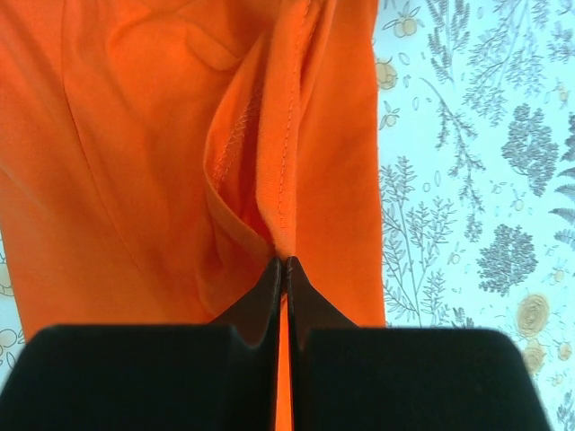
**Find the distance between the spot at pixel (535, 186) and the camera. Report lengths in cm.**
The depth is 28.4cm.

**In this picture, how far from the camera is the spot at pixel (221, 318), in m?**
0.084m, roughly.

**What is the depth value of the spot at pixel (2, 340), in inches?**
I'd say 7.3in.

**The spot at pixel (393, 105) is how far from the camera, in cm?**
Looks like 23.9cm.

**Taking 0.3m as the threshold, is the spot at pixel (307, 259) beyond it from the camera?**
no

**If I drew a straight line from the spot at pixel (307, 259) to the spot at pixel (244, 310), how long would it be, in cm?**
roughly 13.3cm

